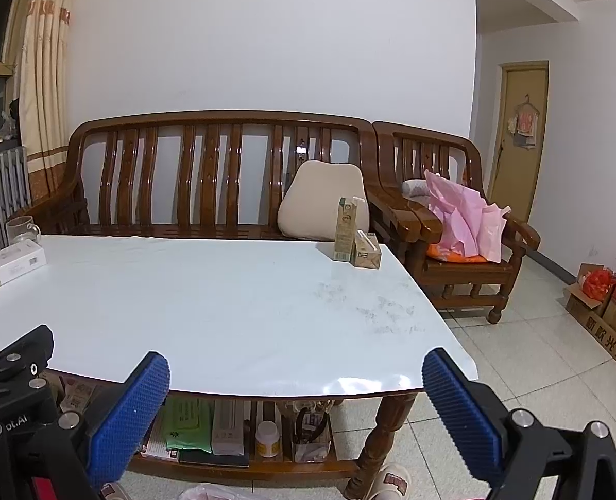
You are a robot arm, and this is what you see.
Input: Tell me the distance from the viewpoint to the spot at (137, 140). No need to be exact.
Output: 5 feet.
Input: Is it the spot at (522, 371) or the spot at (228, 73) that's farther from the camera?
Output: The spot at (228, 73).
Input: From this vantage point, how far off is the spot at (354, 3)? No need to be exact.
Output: 4 feet.
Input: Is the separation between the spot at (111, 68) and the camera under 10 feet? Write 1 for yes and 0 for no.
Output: 1
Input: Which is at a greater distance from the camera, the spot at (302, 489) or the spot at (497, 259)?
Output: The spot at (497, 259).
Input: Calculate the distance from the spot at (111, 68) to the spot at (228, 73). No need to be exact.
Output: 2 feet.
